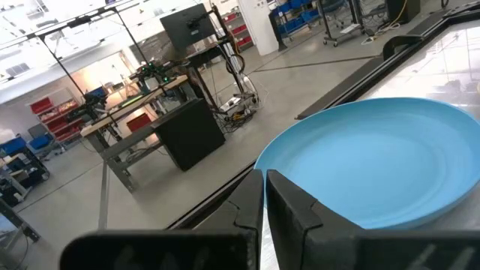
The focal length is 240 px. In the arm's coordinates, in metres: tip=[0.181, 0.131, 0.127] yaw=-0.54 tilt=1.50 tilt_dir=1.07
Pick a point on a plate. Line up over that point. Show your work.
Plate: at (380, 154)
Spot straight below the gripper: below the image
Gap right in the image ≈ 0.113 m
Gap up in the image ≈ 0.179 m
Image right, in the arm's axes = (cos(yaw), sin(yaw)) = (cos(-0.54), sin(-0.54)) = (0.858, -0.514)
Image up, in the arm's axes = (-sin(yaw), cos(yaw)) = (0.514, 0.858)
Move = gap right × image right + gap up × image up = 0.113 × (0.858, -0.514) + 0.179 × (0.514, 0.858) = (0.189, 0.096) m
Target = tip + move = (0.181, 0.131) + (0.189, 0.096) = (0.370, 0.227) m
Length of the move = √(0.189² + 0.096²) = 0.212 m
Lined up before the move (within 0.02 m)? 0.212 ≥ 0.02, so no
